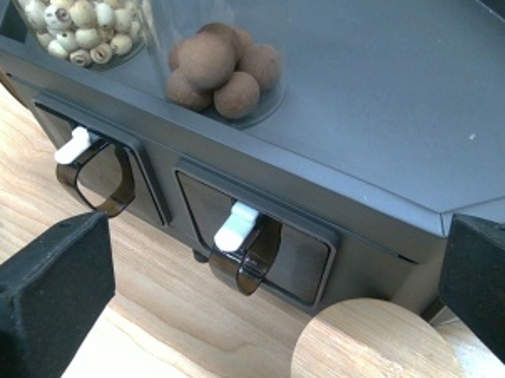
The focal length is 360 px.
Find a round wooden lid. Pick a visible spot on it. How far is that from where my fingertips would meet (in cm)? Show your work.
Where the fingertips would meet: at (272, 221), depth ≈ 11.2 cm
Round wooden lid: at (382, 352), depth ≈ 14.5 cm
Ahead = object depth − fingertip depth = 14.5 − 11.2 = 3.3 cm
Right of the fingertips ≈ 4.7 cm
Down from the fingertips ≈ 5.4 cm
Straight-line distance = √(ahead² + right² + down²) = √(3.3² + 4.7² + 5.4²) = 7.9 cm
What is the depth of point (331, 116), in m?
0.175
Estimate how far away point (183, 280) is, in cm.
26.2
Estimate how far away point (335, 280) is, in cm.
17.4
